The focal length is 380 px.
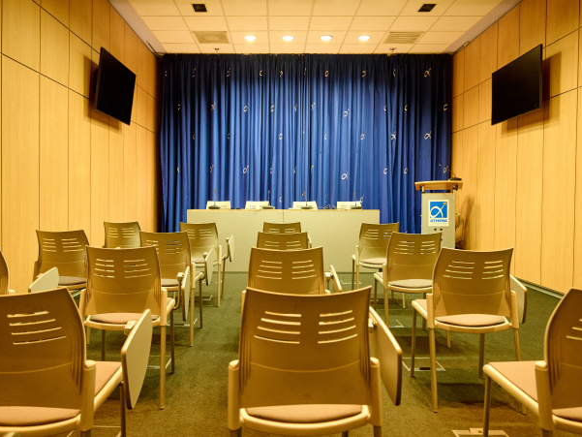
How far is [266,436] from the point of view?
1938 millimetres

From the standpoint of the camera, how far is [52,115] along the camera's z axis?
15.0 feet

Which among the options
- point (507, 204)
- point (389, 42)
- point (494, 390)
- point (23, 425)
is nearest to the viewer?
point (23, 425)

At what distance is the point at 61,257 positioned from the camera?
3.27 metres

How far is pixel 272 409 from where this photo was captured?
133 centimetres

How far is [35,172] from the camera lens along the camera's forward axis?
167 inches

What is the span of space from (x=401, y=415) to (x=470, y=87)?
22.2 feet

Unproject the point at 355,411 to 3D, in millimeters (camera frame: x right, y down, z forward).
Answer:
(222, 658, 1308)

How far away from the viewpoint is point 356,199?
8.06 metres

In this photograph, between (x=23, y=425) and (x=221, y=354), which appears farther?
(x=221, y=354)

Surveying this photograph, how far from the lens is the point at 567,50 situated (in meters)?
4.55

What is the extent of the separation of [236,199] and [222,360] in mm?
5555

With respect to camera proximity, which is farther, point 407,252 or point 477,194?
point 477,194

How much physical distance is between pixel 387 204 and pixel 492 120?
265 cm

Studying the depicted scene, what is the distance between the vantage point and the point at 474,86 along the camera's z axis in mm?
6987

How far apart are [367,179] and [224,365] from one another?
19.8ft

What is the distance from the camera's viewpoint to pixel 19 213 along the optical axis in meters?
4.02

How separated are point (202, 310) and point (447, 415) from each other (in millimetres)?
2657

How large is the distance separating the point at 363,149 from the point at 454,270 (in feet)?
20.2

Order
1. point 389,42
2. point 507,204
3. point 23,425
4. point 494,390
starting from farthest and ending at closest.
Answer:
point 389,42 → point 507,204 → point 494,390 → point 23,425

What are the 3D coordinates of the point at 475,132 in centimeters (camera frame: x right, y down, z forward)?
(336, -157, 691)

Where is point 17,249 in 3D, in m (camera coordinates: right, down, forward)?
(-2.78, 0.32, 3.98)

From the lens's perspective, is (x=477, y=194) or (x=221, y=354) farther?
(x=477, y=194)
